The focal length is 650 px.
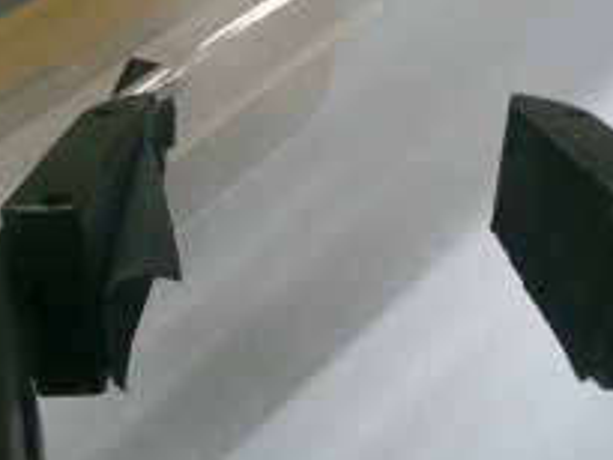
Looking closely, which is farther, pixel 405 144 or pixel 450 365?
pixel 405 144

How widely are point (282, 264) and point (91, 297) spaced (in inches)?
5.53

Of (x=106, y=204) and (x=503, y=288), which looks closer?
(x=106, y=204)

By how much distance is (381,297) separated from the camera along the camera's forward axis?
21.7 cm

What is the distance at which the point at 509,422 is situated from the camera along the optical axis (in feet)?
0.672

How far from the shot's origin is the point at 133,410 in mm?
201

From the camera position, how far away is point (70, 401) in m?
0.201

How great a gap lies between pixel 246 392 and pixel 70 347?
0.415 feet

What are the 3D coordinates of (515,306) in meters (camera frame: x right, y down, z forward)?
(0.069, 0.025, 0.218)

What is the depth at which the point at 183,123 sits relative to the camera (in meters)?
0.132

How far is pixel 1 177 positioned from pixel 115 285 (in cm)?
16.4

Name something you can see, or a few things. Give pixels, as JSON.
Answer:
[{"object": "clear drawer", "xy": [70, 19]}]

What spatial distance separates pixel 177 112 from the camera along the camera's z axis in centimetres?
12.9

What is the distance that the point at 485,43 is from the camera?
0.256m

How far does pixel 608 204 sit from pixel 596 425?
0.147m

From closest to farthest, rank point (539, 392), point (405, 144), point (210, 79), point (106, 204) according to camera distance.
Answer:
point (106, 204) < point (210, 79) < point (539, 392) < point (405, 144)

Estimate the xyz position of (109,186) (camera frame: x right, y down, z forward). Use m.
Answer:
(-0.027, -0.006, 0.087)

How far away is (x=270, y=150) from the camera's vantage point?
23.3cm
